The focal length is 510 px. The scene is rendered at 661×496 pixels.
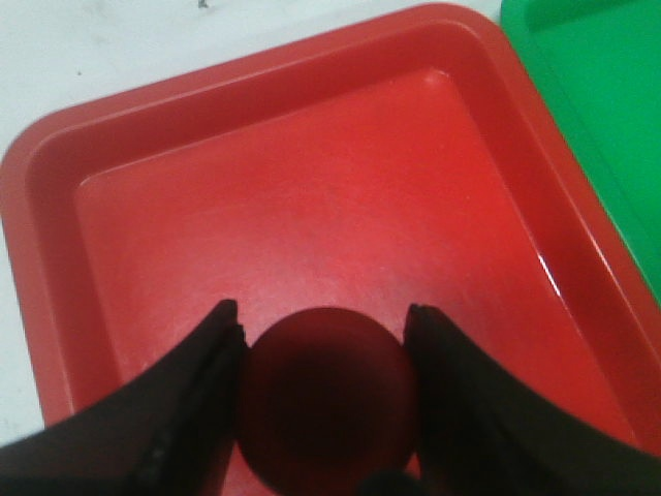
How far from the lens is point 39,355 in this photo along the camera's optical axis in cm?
21.1

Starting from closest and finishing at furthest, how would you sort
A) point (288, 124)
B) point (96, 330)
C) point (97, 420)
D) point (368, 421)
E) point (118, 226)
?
1. point (97, 420)
2. point (368, 421)
3. point (96, 330)
4. point (118, 226)
5. point (288, 124)

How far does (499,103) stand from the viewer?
0.267 metres

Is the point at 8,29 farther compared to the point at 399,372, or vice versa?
the point at 8,29

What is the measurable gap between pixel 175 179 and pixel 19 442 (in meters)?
0.214

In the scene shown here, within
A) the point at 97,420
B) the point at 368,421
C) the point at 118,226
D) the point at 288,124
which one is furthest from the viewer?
the point at 288,124

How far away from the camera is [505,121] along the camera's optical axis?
0.265 meters

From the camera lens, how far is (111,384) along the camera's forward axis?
0.753ft

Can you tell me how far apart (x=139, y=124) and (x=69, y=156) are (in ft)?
0.122

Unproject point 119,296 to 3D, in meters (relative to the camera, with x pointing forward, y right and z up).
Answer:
(0.247, -0.103, -0.034)

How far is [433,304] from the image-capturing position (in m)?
0.253

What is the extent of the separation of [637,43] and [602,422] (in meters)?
0.222

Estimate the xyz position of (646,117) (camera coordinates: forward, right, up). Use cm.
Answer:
(29.4, 18.1, 6.2)

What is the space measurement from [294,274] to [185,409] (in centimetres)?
17.9

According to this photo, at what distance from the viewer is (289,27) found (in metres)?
0.301

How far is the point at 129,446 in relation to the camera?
0.064 meters

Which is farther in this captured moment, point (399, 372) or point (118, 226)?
point (118, 226)

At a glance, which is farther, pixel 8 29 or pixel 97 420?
pixel 8 29

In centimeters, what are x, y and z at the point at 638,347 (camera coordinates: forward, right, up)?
(22.7, 13.7, -5.5)

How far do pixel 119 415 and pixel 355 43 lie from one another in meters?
0.232

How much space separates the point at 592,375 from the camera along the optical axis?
24.5 cm

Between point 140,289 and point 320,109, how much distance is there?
0.135 metres

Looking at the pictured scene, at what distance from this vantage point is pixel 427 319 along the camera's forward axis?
0.360ft
